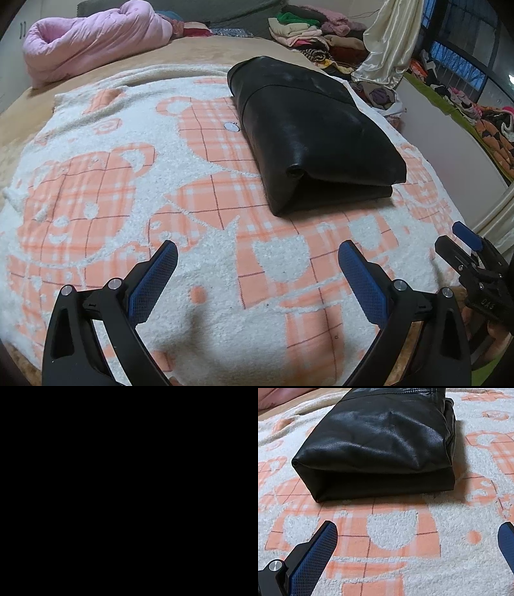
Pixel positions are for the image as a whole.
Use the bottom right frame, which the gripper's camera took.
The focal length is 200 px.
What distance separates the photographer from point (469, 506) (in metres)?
0.215

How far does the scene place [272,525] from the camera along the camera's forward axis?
0.860 feet

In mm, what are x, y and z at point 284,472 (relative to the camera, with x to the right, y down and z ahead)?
(-213, -34, 374)

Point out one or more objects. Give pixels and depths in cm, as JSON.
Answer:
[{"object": "black leather garment", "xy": [377, 437], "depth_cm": 22.0}]

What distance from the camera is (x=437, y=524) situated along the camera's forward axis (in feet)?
0.695

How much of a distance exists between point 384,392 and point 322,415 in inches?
13.44

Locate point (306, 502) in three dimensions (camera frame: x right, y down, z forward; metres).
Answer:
(-0.121, 0.019, 0.285)

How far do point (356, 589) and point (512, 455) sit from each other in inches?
11.07

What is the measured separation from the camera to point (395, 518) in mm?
232

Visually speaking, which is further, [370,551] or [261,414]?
[261,414]

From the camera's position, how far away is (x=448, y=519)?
212 millimetres

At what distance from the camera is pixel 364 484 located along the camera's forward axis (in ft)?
0.816

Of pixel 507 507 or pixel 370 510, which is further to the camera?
pixel 370 510

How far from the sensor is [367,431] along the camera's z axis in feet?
0.752

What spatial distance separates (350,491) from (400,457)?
88 millimetres

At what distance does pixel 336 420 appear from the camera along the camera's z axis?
0.260 metres

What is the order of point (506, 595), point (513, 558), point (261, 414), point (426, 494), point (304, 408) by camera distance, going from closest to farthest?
point (513, 558) → point (506, 595) → point (426, 494) → point (304, 408) → point (261, 414)

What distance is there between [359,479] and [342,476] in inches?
0.97
